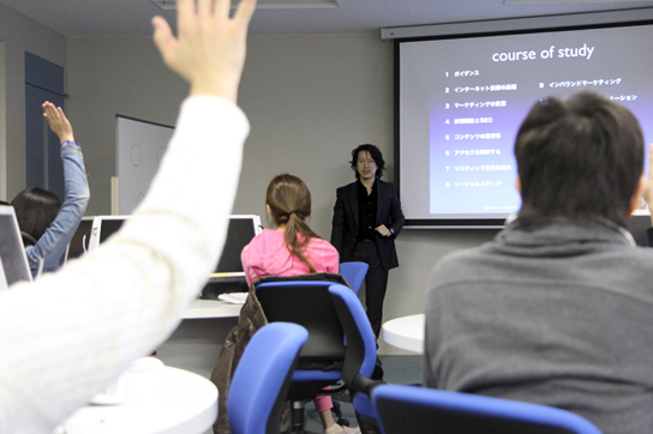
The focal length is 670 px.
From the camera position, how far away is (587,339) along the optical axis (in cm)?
93

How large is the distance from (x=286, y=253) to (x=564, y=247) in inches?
80.7

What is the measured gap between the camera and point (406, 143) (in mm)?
5663

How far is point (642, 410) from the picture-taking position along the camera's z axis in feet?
3.10

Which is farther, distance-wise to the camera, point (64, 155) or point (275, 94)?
point (275, 94)

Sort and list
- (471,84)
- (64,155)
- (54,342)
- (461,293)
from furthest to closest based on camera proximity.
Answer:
1. (471,84)
2. (64,155)
3. (461,293)
4. (54,342)

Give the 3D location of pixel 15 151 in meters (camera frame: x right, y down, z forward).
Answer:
(-2.46, -0.52, 5.37)

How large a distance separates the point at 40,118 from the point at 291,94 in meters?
2.14

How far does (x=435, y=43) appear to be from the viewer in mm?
5544

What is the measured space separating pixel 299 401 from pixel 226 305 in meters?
0.56

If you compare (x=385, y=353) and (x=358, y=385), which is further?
(x=385, y=353)

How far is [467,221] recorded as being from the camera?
18.1 ft

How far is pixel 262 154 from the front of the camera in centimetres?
609

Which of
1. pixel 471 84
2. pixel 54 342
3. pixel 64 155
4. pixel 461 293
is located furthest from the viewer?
pixel 471 84

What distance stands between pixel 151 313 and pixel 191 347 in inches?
110

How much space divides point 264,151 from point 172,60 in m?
5.43

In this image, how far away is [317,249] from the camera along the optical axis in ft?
9.87

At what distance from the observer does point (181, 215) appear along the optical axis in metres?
0.60

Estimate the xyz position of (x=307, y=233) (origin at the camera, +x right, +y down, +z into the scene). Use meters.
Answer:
(-0.08, 0.07, 3.01)

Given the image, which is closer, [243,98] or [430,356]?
[430,356]

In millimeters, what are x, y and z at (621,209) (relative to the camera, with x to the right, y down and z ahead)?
(469, -12, 1044)

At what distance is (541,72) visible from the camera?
5.28m

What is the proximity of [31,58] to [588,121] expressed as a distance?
18.1ft
